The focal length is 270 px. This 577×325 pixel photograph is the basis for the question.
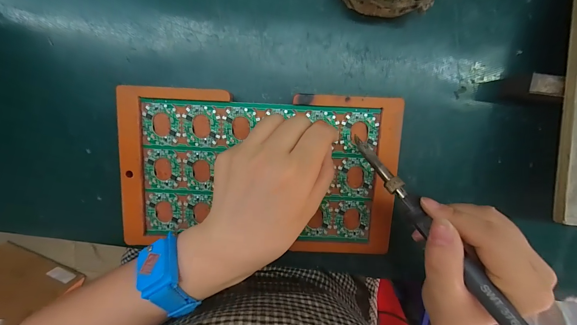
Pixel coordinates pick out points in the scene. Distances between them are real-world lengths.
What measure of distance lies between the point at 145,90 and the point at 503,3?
1.015 feet

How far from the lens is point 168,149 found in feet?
0.766

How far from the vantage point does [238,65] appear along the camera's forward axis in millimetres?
234

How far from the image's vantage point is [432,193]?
0.250 m

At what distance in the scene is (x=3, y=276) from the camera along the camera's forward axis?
86.5 cm

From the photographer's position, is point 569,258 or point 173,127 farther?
point 569,258

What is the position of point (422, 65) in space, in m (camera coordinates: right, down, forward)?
(0.117, -0.085, 0.232)

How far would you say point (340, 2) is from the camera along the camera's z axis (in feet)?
0.734

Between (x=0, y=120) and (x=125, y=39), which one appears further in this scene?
(x=0, y=120)

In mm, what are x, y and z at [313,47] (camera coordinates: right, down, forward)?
(22, -100, 230)

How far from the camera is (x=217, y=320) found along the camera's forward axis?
17.7cm

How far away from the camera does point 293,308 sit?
201 mm

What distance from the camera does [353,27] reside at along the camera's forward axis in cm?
22.8

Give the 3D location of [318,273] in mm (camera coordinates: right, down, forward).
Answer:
(35, 129, 310)

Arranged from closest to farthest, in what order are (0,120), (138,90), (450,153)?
(138,90) < (450,153) < (0,120)

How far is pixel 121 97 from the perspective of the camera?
22.2cm

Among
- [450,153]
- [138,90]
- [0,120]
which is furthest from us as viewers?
[0,120]

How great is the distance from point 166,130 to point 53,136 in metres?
0.317

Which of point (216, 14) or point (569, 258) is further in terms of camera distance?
point (569, 258)

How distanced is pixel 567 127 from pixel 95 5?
392mm

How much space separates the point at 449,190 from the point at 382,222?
0.073 m

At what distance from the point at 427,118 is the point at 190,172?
219mm

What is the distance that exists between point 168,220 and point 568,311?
0.780m
